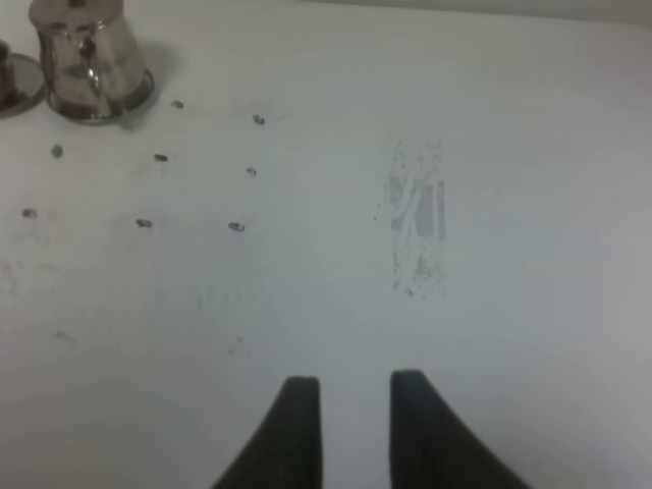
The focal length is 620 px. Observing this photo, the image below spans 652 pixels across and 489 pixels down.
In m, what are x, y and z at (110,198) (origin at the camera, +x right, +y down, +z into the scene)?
(-0.170, -0.037, 0.485)

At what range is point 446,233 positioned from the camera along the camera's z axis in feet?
1.56

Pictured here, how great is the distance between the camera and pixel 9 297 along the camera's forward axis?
1.399 feet

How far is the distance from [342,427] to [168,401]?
10.8cm

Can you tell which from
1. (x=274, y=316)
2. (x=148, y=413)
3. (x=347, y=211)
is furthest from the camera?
(x=347, y=211)

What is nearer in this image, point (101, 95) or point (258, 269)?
point (258, 269)

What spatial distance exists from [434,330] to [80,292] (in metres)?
0.24

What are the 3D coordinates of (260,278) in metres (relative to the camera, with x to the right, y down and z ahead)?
(-0.049, 0.023, 0.442)

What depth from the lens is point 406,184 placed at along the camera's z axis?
50.7 centimetres

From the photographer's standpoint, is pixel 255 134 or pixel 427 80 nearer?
pixel 255 134

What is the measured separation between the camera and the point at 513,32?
650 mm

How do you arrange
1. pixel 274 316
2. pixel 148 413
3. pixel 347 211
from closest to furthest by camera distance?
1. pixel 148 413
2. pixel 274 316
3. pixel 347 211

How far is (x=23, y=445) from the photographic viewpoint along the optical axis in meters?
0.36

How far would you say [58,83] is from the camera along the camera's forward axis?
19.97 inches

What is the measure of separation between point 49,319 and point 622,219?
1.405 feet

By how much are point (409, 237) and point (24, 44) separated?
0.43 metres

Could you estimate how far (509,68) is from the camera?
61.1 centimetres

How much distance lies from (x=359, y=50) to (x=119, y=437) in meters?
0.43

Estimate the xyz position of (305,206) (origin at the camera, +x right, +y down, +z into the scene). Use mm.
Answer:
(-19, -31, 487)

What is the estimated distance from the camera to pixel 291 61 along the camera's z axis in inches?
23.77

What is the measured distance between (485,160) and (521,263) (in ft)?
0.36

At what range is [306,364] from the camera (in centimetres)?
40.0

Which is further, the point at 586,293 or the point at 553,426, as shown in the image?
the point at 586,293
